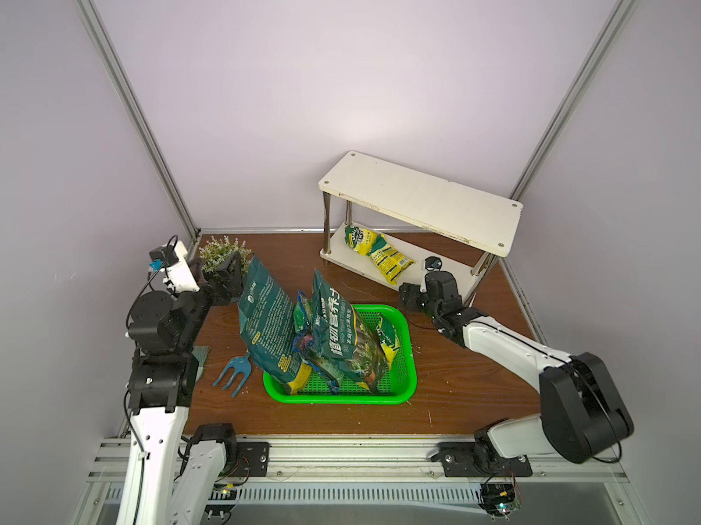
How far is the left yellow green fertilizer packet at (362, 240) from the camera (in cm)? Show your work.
Actual size ≈ 13.0 cm
Edge pixels: (343, 235), (381, 246)
Apparent size = √((381 - 343)² + (246 - 235)²) = 40 px
Focal length ≈ 320 px
Depth = focal length · actual size / apparent size = 320 · 13.0 / 40 = 104.0 cm
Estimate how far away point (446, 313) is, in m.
0.690
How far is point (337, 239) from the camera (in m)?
1.123
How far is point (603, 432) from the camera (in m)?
0.430
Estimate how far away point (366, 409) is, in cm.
81.9
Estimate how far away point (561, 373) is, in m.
0.447
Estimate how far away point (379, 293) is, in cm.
104.2
